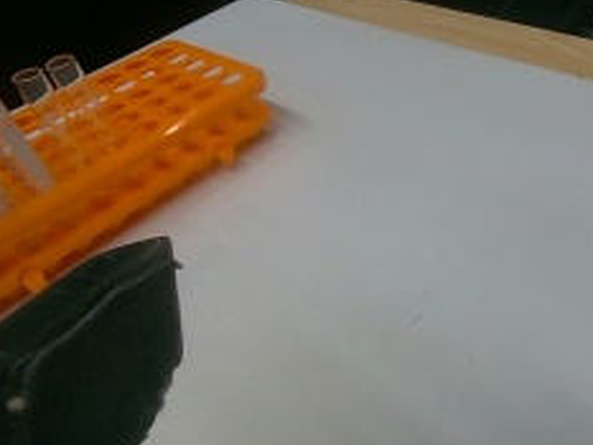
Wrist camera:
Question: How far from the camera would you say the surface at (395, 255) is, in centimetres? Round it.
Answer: Estimated at 30 centimetres.

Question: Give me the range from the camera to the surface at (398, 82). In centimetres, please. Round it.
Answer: Roughly 43 centimetres from the viewpoint.

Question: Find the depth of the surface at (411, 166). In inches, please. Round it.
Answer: Depth: 14 inches.

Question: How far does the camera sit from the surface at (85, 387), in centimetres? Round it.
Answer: It's 7 centimetres away.

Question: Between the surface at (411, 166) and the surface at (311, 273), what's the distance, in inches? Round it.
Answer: roughly 4 inches

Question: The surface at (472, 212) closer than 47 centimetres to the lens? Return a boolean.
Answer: true

